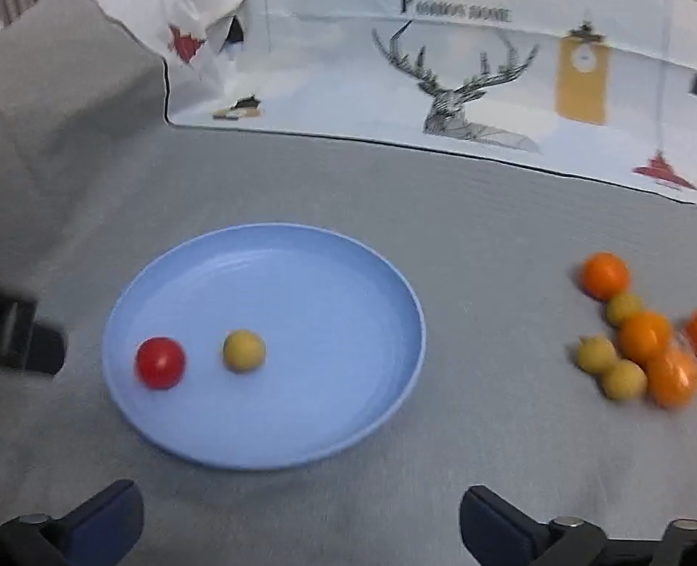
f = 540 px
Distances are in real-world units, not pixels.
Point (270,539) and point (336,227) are 259 millimeters apart.
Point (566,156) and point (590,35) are 165 millimeters apart.
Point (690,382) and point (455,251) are 203 millimeters apart.
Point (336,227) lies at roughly 440 millimeters from the camera.
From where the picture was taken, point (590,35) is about 541 millimeters away.
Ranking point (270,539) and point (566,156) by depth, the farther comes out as point (566,156).
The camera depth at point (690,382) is 299 millimeters.
